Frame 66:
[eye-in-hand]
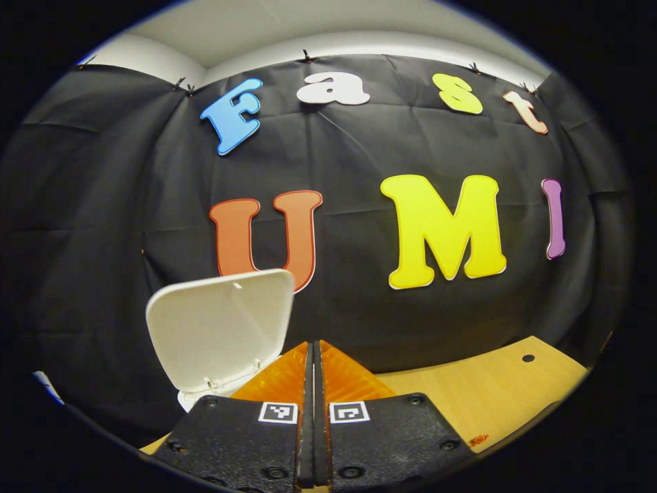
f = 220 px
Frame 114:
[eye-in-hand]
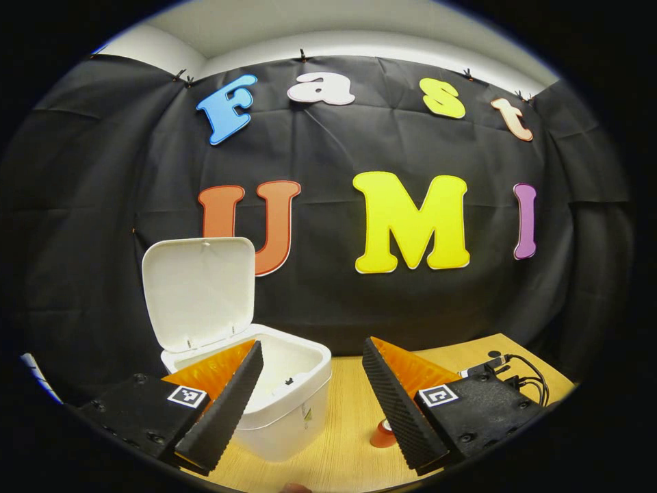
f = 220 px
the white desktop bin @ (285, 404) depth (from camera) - 177 mm
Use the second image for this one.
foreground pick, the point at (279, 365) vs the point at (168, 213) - the point at (279, 365)
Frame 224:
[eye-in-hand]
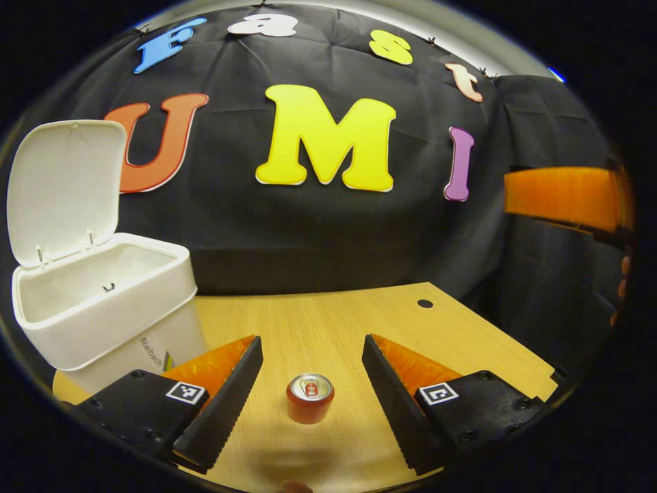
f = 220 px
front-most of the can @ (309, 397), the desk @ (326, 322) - the can
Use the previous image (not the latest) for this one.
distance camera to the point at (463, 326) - 584 mm
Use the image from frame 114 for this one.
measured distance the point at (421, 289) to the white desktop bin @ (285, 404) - 486 mm
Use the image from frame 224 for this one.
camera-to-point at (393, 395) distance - 77 mm
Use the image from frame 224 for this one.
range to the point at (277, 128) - 413 mm
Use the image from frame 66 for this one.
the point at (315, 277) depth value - 500 mm
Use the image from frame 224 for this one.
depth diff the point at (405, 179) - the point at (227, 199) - 122 mm
